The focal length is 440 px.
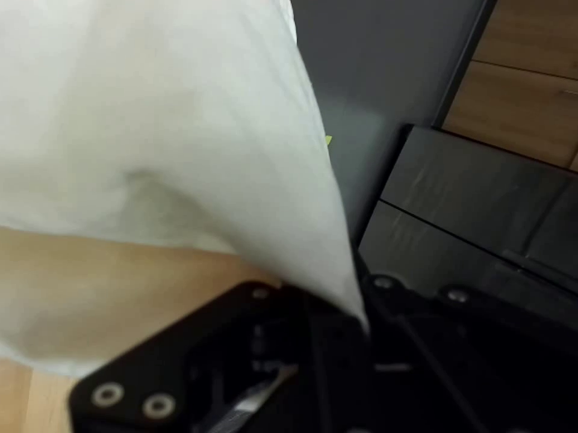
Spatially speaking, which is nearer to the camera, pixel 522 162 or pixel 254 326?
pixel 254 326

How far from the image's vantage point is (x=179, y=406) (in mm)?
83

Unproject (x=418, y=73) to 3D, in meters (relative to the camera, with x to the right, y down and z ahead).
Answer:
(0.560, -0.626, 1.980)

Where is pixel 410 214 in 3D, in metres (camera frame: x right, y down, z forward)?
(0.551, -0.010, 2.069)

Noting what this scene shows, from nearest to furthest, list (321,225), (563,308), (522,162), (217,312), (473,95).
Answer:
(217,312) < (321,225) < (563,308) < (522,162) < (473,95)

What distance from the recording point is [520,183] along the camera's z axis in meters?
1.798

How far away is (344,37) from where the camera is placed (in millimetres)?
1598

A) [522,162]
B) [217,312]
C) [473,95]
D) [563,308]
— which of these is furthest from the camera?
[473,95]

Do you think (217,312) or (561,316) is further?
(561,316)

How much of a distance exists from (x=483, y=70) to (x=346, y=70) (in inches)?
30.05

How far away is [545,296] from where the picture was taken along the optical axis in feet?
5.564

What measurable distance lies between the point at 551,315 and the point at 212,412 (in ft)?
6.145

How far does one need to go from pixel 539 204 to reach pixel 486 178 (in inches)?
8.64

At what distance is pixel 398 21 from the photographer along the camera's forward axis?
176.1 cm

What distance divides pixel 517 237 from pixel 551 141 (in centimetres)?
42.2

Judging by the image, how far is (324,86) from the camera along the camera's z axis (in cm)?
162.5

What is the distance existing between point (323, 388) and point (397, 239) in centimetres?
208.4

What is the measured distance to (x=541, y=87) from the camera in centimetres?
189.4

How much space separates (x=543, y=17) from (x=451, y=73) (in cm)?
39.7

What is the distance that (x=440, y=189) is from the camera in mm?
1996

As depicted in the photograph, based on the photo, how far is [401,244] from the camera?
2.085 m

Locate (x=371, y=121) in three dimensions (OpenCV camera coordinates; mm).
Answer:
(343, -403, 1900)

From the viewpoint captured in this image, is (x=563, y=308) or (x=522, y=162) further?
(x=522, y=162)
